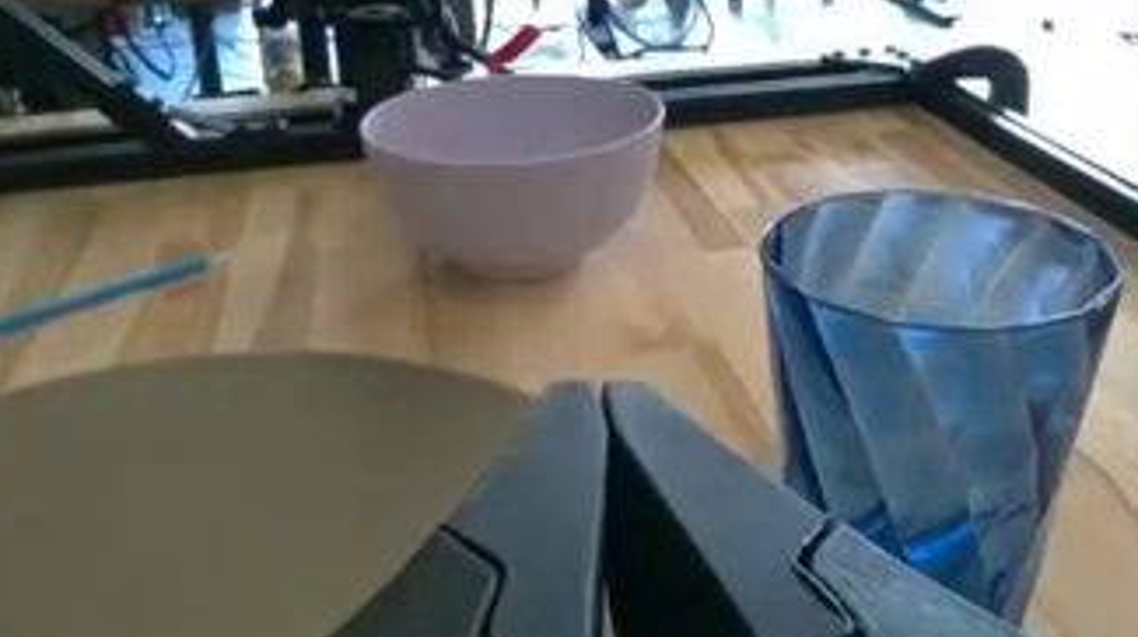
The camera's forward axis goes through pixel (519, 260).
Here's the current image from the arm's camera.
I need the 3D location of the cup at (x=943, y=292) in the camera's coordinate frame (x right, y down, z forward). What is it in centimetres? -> 11.9, 1.2, 31.4
